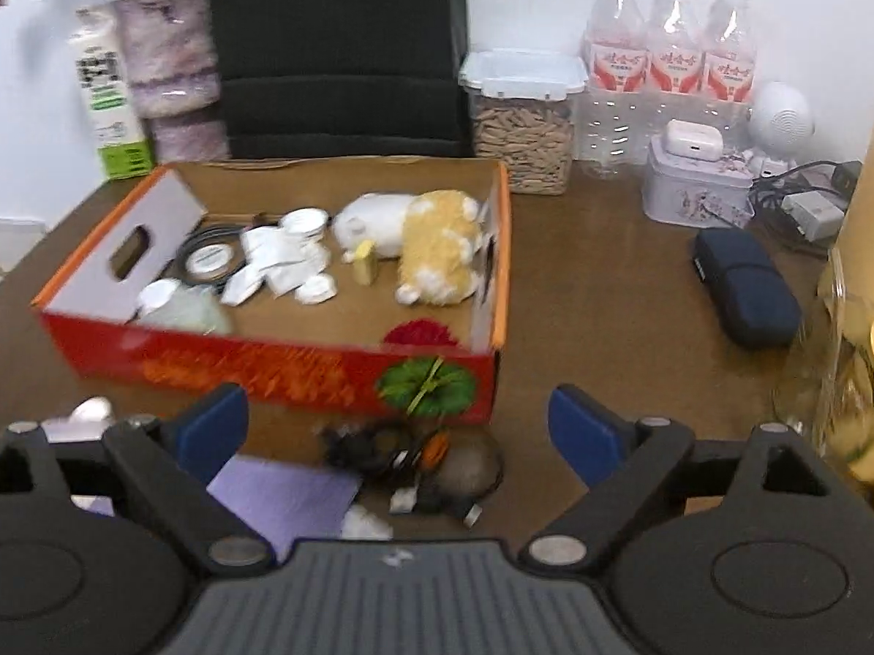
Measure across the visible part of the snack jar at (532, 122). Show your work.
Actual size ~ 9.8 cm
Edge pixels: (472, 118), (576, 125)
Size in pixels = sqrt((576 - 472)**2 + (125 - 118)**2) = 104 px
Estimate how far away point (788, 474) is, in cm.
7.0
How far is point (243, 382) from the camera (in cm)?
32.5
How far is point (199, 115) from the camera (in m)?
0.567
